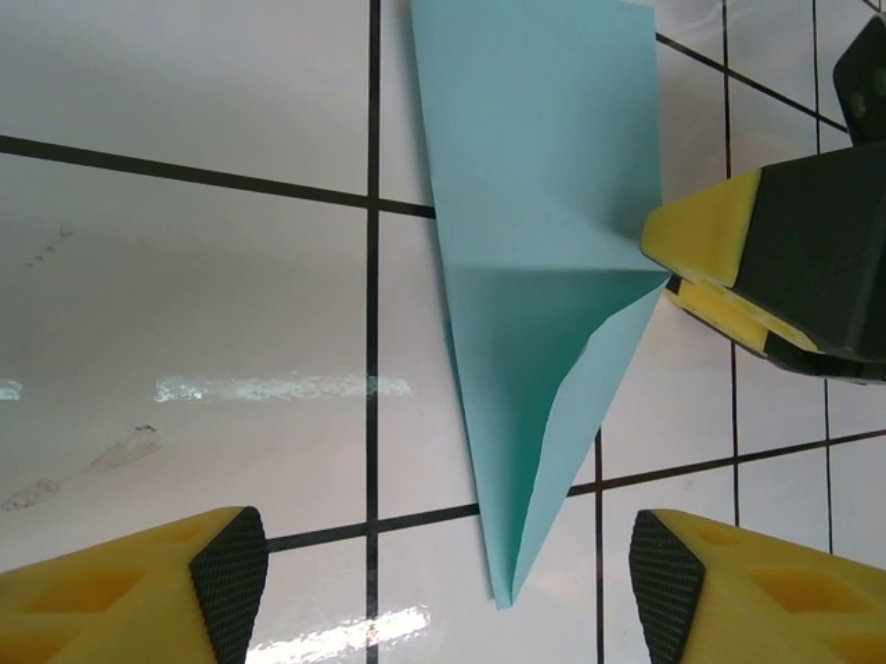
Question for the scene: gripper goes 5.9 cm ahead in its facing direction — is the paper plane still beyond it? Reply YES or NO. YES
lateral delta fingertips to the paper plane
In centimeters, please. right 3.5 cm
